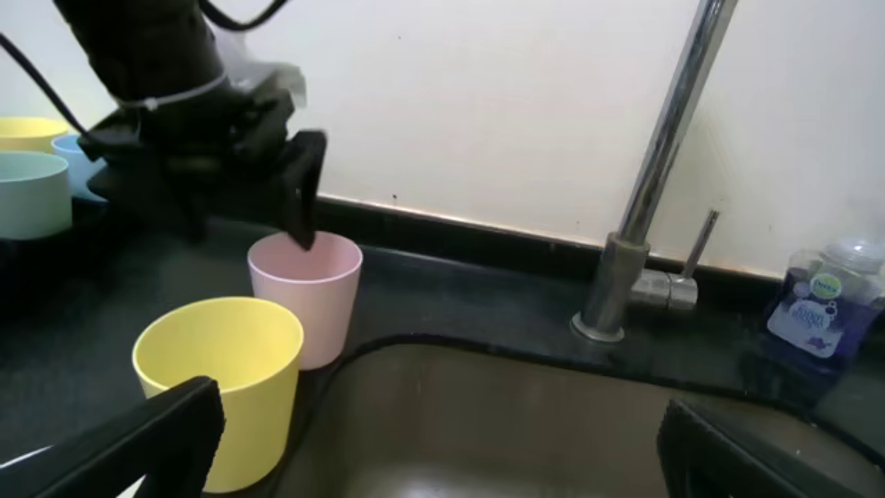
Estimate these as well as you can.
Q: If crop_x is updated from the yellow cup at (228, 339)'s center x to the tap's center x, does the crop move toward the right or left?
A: right
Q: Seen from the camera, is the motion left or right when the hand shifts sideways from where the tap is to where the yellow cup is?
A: left
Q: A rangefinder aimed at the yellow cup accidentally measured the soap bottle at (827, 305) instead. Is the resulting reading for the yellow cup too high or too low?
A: too high
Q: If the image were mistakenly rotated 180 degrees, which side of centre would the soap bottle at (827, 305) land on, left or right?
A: left
